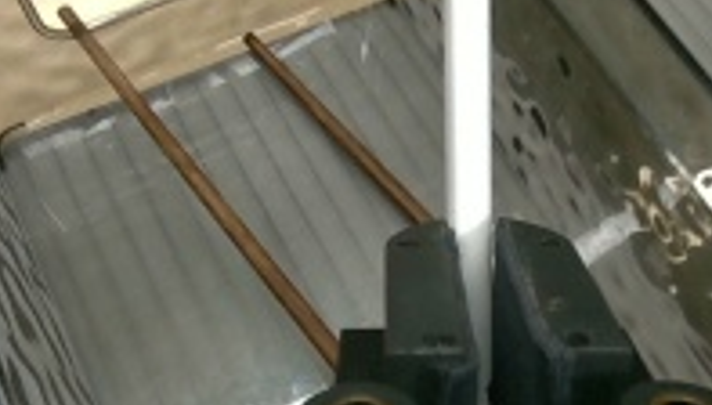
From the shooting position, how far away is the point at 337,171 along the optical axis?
0.261m

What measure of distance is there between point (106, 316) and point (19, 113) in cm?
7.6

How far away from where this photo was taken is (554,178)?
0.239 m

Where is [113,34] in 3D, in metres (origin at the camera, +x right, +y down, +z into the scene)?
(-0.076, -0.053, 0.257)

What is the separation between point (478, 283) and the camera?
96 millimetres

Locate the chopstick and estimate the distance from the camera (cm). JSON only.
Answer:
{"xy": [468, 34], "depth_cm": 9.7}

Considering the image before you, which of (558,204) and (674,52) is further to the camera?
(558,204)

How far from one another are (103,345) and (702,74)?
18.1 cm

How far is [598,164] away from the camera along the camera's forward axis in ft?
0.712

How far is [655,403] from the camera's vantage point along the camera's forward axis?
6.8cm

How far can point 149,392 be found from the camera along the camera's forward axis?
0.228m

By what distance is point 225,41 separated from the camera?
0.918 feet

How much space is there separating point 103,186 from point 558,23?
15.0cm

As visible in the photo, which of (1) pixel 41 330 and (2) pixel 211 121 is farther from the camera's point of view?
(2) pixel 211 121

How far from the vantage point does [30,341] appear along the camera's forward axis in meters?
0.194

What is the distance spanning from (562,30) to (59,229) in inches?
6.42

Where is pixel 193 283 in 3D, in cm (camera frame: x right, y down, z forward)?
(-4.9, 2.5, 24.3)

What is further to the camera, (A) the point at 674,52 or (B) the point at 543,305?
(A) the point at 674,52
